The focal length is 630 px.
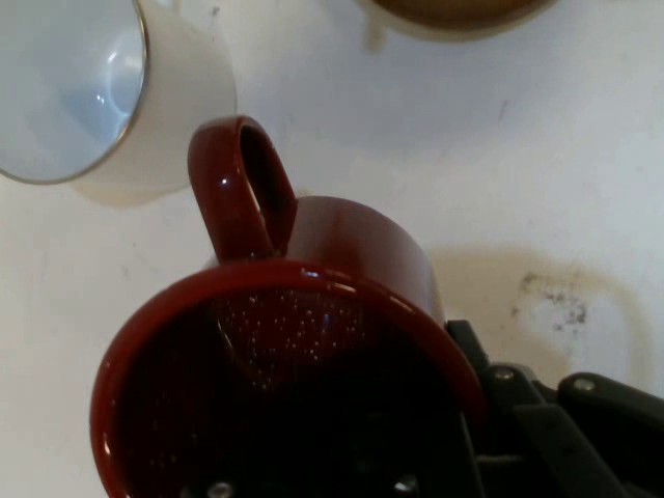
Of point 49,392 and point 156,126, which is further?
point 49,392

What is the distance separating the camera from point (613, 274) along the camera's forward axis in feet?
1.006

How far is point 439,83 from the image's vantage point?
33.0 centimetres

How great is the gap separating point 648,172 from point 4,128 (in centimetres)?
31.6

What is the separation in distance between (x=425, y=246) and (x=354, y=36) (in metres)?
0.121

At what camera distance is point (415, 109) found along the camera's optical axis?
334 mm

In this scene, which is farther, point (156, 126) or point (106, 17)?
point (106, 17)

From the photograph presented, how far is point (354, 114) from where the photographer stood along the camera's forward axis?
0.344 m

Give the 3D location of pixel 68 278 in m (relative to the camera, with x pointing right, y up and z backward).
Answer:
(-0.167, -0.019, -0.401)

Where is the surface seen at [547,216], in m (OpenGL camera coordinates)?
(0.107, 0.016, -0.315)

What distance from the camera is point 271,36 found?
35.8cm

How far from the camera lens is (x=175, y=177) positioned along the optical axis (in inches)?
13.87

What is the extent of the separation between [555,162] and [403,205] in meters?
0.079

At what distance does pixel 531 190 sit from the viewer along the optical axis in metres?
0.317

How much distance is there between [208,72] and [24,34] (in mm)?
93

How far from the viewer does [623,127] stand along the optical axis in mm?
304

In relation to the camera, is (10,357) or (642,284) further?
(10,357)

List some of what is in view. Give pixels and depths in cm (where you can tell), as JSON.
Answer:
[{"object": "red mug", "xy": [311, 343]}, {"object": "white mug", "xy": [94, 88], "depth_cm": 37.2}]
